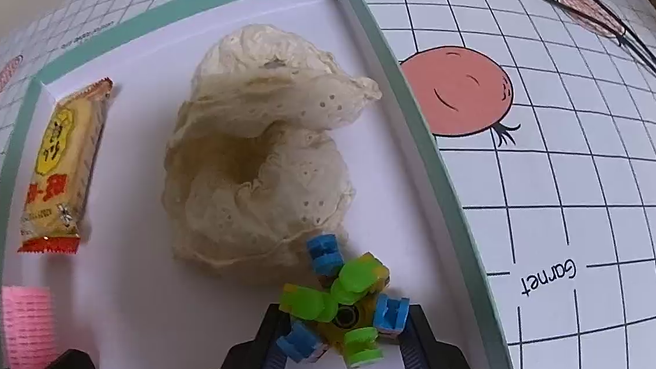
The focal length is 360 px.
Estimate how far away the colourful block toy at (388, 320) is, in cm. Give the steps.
True span ≈ 1.1 cm
Endpoints: (386, 334), (393, 298)
Span in the image = sqrt((393 - 386)^2 + (334 - 298)^2) = 37 px
Depth = focal length * true span / span in the image = 360 * 1.1 / 37 = 10.7 cm
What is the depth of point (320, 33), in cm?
18.5
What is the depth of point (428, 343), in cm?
9.1
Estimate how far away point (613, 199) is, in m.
0.140
